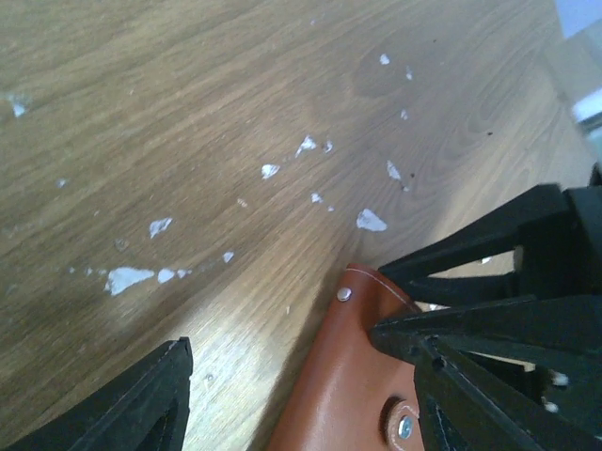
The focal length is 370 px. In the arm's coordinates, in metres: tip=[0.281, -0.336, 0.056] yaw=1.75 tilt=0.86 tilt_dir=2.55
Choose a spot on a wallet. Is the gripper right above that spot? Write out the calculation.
Wallet: pixel (342, 385)
Spot straight below the gripper: (222, 339)
Error right in the image ≈ 0.047 m
Error up in the image ≈ -0.021 m
Image right, in the arm's axes = (cos(yaw), sin(yaw)) = (cos(1.75), sin(1.75)) = (-0.178, 0.984)
Image up, in the arm's axes = (-sin(yaw), cos(yaw)) = (-0.984, -0.178)
Move = error right · image right + error up · image up = 0.047 · (-0.178, 0.984) + (-0.021) · (-0.984, -0.178) = (0.012, 0.050) m
Goal = tip + move = (0.281, -0.336) + (0.012, 0.050) = (0.293, -0.286) m
Length of the move = √(0.012² + 0.050²) = 0.051 m
Lined up (within 0.02 m)? 0.051 ≥ 0.02, so no
